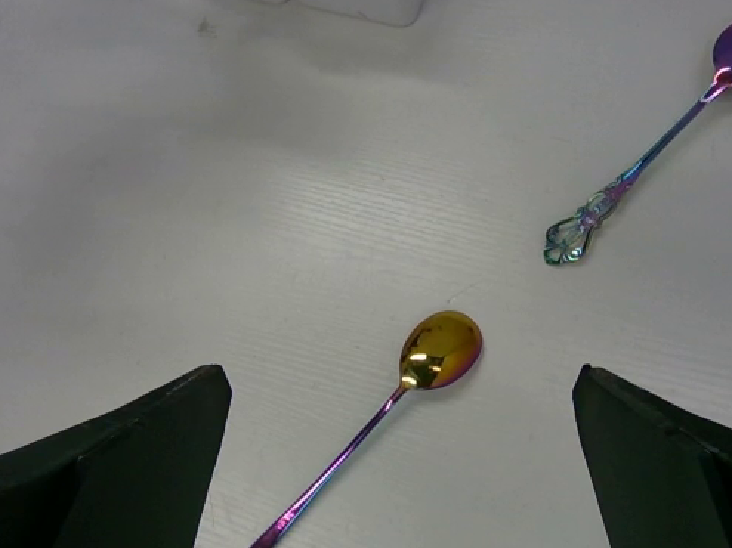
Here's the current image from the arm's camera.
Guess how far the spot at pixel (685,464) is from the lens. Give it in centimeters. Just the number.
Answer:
8.6
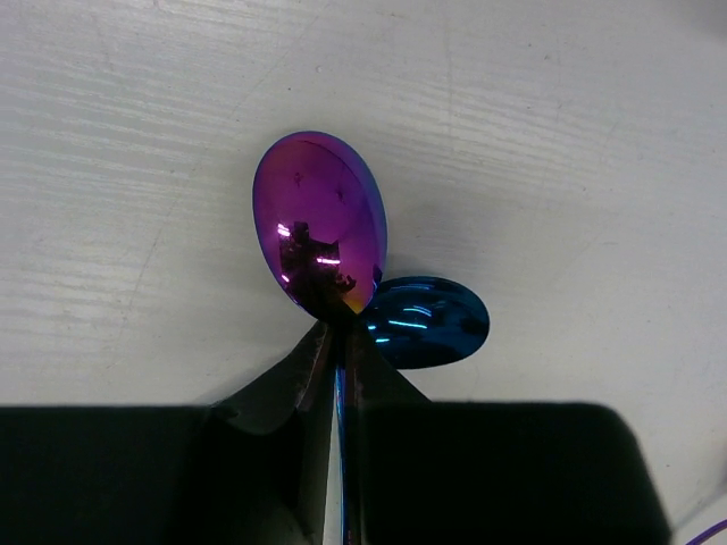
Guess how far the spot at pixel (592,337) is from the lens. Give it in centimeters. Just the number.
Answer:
18.0
